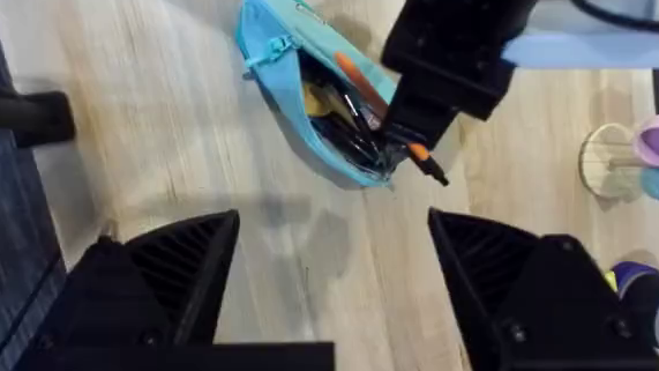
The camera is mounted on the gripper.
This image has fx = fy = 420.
Find the depth of the bag at (x=312, y=94). Measure in inches. No need to be exact.
approx. 16 inches

How do pixel (x=274, y=128) and pixel (x=467, y=96) compare, which is closer to the camera?
pixel (x=467, y=96)

How far is the bag at (x=312, y=94) located from pixel (x=12, y=282)? Measure in inches. No need to be exact.
approx. 46 inches

Is pixel (x=12, y=282) nearer to the point the photo was taken from than pixel (x=459, y=161)? Write 1 for yes and 0 for no.
0

Please compute the straight-line distance between pixel (x=467, y=96) and pixel (x=274, y=128). Measure in inches. No need to be exact.
approx. 11 inches

Looking at this photo, what's the depth of pixel (x=457, y=342)? Measure in inches. No need to be exact.
approx. 21 inches

If I drew a straight line from pixel (x=555, y=16) to pixel (x=459, y=161), how long would it be? Measure in inches. No need to be exact.
approx. 13 inches

